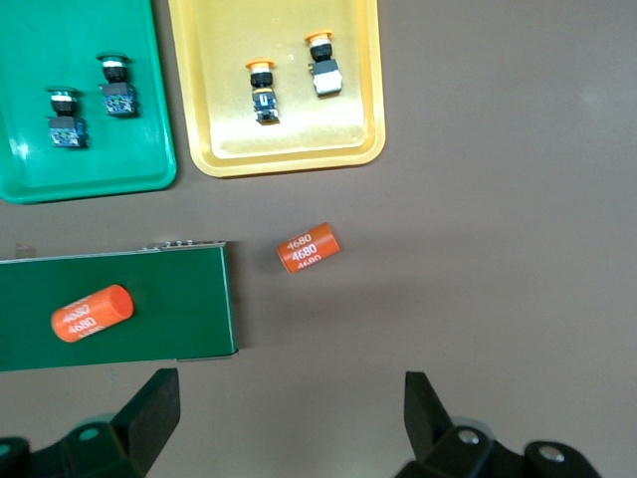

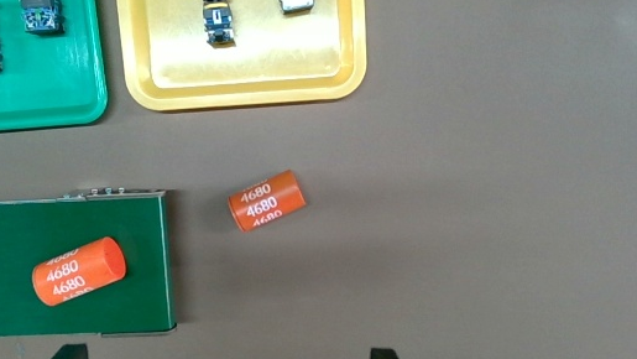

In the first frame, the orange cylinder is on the left.
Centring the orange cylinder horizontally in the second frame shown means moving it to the right.
